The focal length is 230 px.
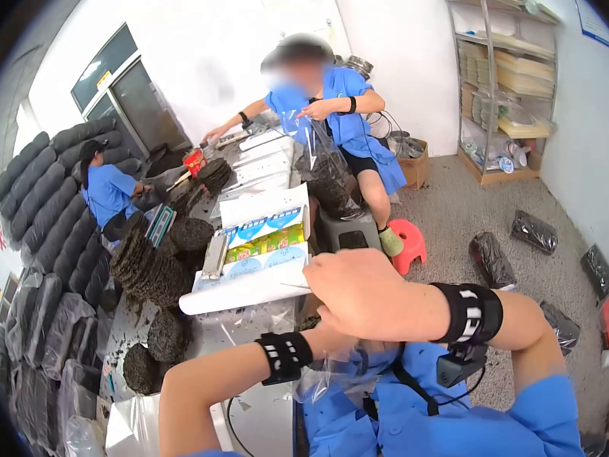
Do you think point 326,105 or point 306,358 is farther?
point 326,105

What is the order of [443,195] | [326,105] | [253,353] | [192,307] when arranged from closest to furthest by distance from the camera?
[253,353]
[192,307]
[326,105]
[443,195]

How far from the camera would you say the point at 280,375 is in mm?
291

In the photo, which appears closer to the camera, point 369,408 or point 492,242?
point 369,408

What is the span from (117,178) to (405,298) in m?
1.79

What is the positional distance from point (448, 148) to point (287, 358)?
232.2cm

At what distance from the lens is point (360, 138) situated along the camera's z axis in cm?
109.6

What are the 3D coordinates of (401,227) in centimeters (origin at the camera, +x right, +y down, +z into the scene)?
(59.9, -1.0, 135.9)

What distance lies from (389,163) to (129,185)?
5.571ft

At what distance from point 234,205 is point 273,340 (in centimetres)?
83.6

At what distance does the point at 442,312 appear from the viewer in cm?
16.2

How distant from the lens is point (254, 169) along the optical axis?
4.242 feet

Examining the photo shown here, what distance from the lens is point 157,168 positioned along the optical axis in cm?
170.4

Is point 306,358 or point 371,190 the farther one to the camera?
point 371,190

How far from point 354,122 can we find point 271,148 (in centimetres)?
55.7

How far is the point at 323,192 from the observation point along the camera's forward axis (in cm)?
103.0

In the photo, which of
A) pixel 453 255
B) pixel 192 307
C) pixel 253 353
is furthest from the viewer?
pixel 453 255

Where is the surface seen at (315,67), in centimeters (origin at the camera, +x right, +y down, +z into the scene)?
(3.5, -72.2, 86.3)

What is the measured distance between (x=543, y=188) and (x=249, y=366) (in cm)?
232.8

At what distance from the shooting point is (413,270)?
4.378ft

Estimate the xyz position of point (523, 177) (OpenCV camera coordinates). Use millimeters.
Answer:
(1874, -492, 1318)

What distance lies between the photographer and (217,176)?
1291mm

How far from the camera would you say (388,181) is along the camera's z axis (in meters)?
1.20
